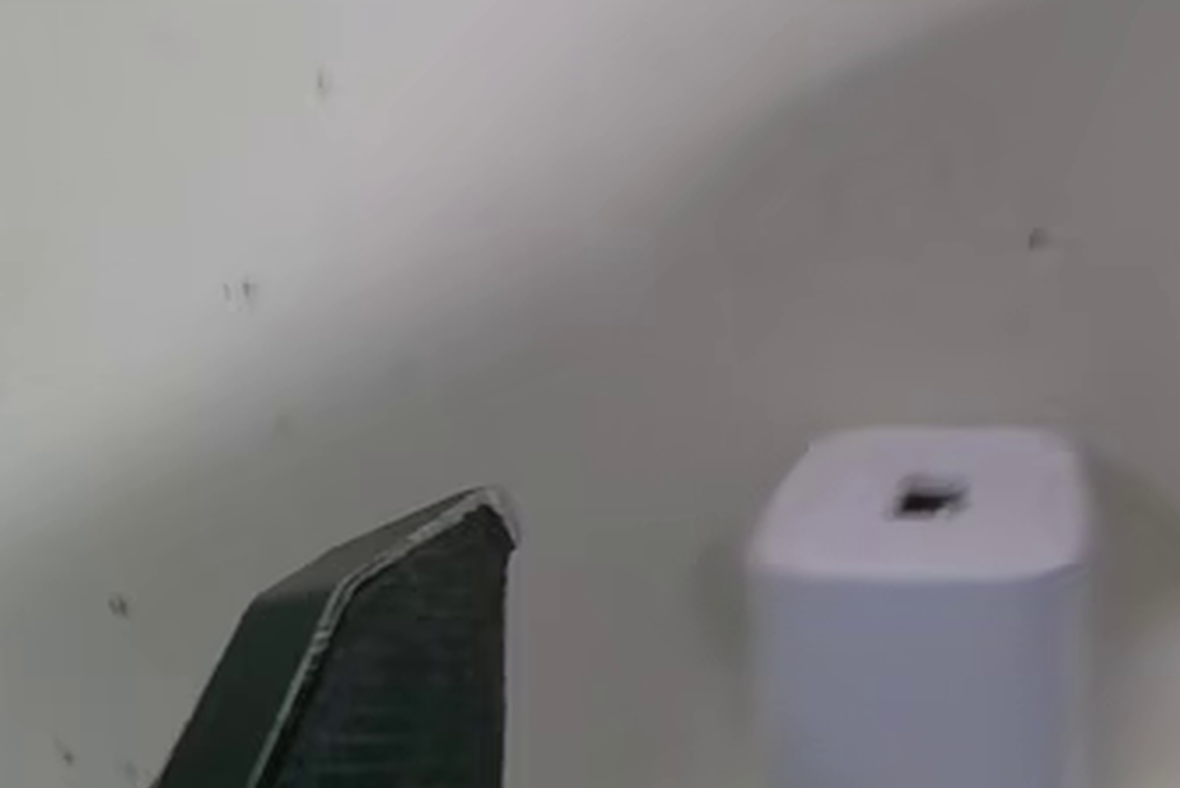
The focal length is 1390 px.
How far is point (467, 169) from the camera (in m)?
0.119
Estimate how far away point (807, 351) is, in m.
0.118
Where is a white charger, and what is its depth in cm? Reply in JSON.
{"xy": [922, 747], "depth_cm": 9.1}
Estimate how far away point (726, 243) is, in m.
0.117
